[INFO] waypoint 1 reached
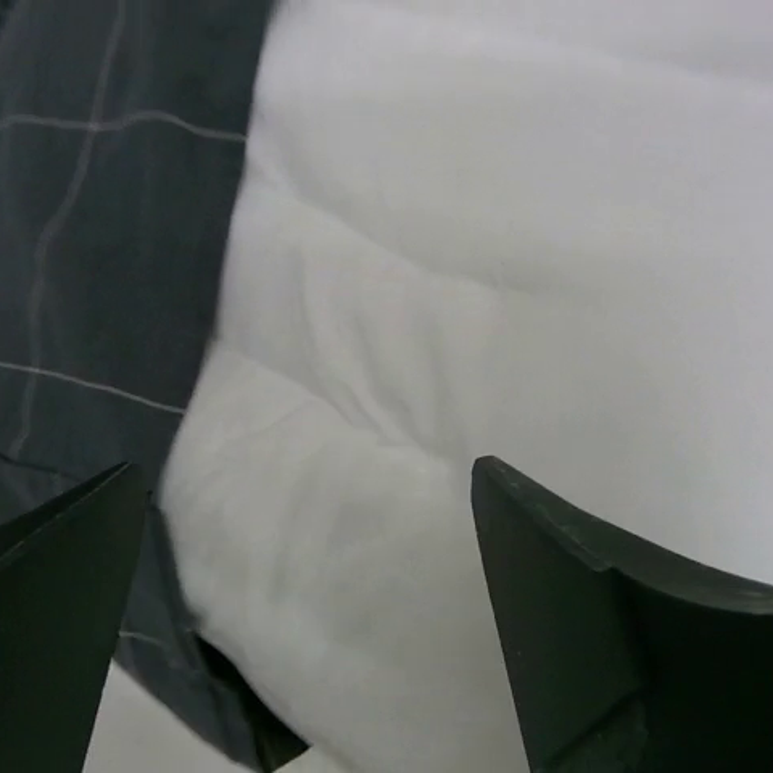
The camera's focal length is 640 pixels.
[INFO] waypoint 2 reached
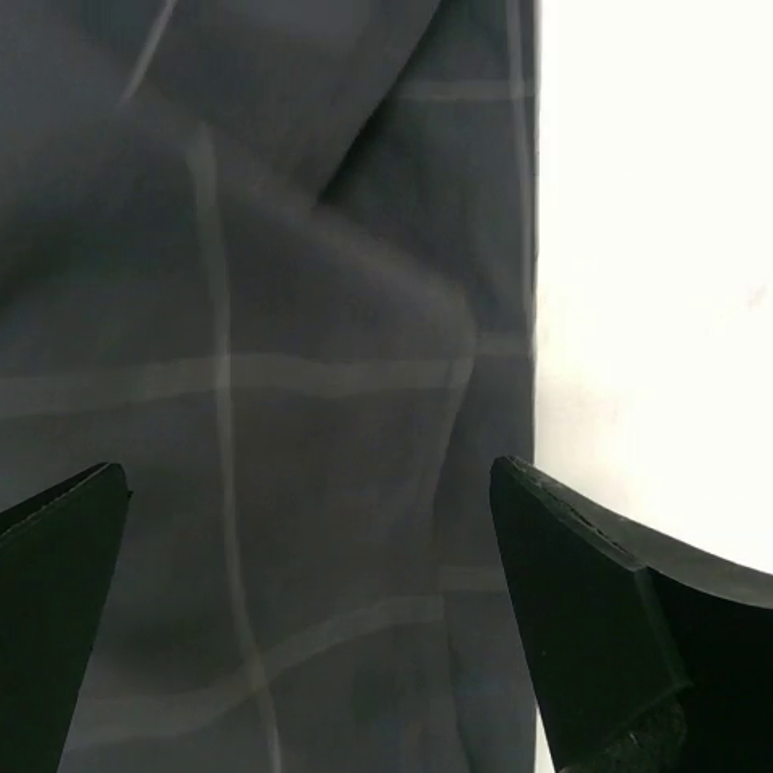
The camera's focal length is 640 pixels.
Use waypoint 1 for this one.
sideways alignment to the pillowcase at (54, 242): 0.095 m to the left
